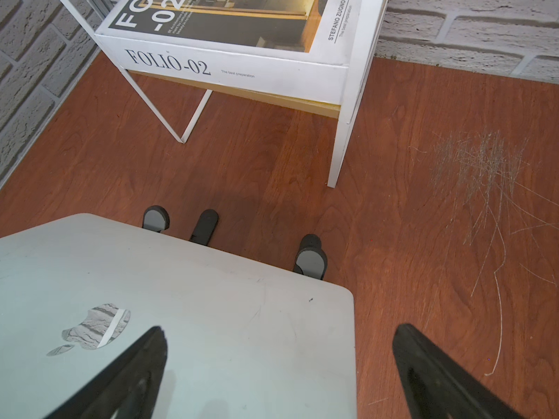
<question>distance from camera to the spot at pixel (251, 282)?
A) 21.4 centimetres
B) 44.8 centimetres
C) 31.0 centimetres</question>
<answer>A</answer>
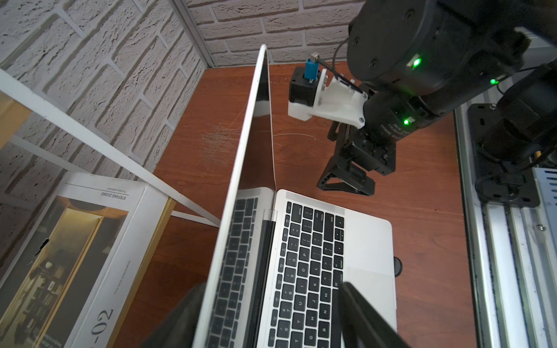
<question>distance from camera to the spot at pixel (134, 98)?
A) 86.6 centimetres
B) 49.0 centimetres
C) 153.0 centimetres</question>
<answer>B</answer>
